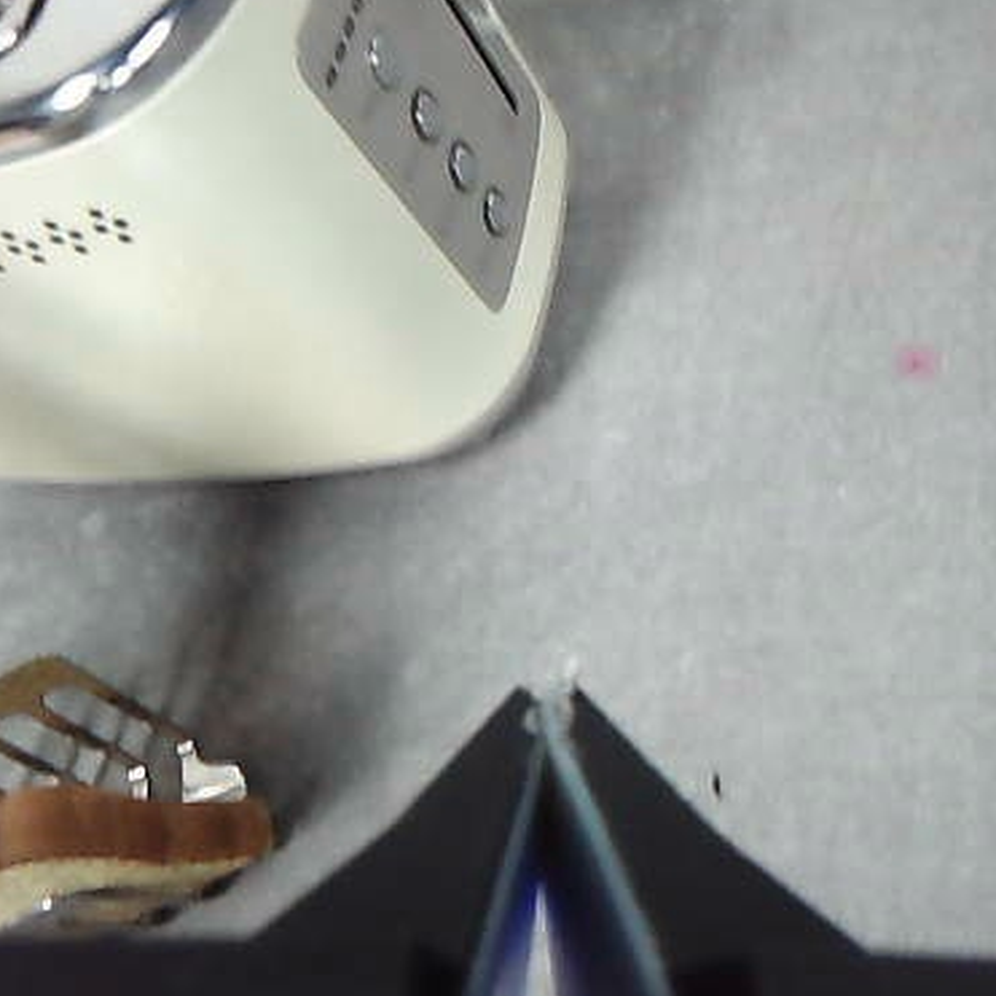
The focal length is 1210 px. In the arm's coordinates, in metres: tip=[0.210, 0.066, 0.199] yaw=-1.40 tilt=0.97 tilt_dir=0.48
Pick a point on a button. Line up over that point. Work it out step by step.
Button: pixel (460, 159)
Where the gripper would land: (882, 972)
Gap right in the picture ≈ -0.074 m
Gap up in the picture ≈ 0.200 m
Picture right, in the arm's axes = (cos(yaw), sin(yaw)) = (cos(-1.40), sin(-1.40)) = (0.170, -0.985)
Picture up, in the arm's axes = (-sin(yaw), cos(yaw)) = (0.985, 0.170)
Move = gap right × picture right + gap up × picture up = -0.074 × (0.170, -0.985) + 0.200 × (0.985, 0.170) = (0.184, 0.107) m
New position = tip + move = (0.210, 0.066) + (0.184, 0.107) = (0.394, 0.173) m
Distance to move = √(0.184² + 0.107²) = 0.213 m
Lined up before moving (within 0.02 m)? 0.213 ≥ 0.02, so no
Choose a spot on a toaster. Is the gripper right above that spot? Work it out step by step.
Toaster: pixel (108, 157)
Where the gripper would land: (882, 972)
Gap right in the picture ≈ -0.114 m
Gap up in the picture ≈ 0.143 m
Picture right, in the arm's axes = (cos(yaw), sin(yaw)) = (cos(-1.40), sin(-1.40)) = (0.170, -0.985)
Picture up, in the arm's axes = (-sin(yaw), cos(yaw)) = (0.985, 0.170)
Move = gap right × picture right + gap up × picture up = -0.114 × (0.170, -0.985) + 0.143 × (0.985, 0.170) = (0.121, 0.137) m
New position = tip + move = (0.210, 0.066) + (0.121, 0.137) = (0.331, 0.203) m
Distance to move = √(0.121² + 0.137²) = 0.183 m
Lined up (within 0.02 m)? 0.183 ≥ 0.02, so no
